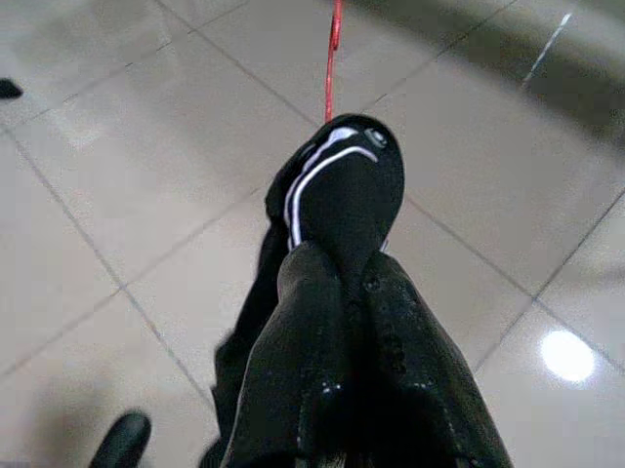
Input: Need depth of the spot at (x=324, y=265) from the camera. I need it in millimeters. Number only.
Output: 80
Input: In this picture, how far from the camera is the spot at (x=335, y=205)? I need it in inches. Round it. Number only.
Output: 4
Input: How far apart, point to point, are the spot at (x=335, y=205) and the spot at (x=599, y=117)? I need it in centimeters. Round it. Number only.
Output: 114
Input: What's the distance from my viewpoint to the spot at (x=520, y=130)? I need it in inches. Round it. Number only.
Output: 37
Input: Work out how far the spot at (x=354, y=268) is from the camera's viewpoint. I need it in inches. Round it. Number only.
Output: 3
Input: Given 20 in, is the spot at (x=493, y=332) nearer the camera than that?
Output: no
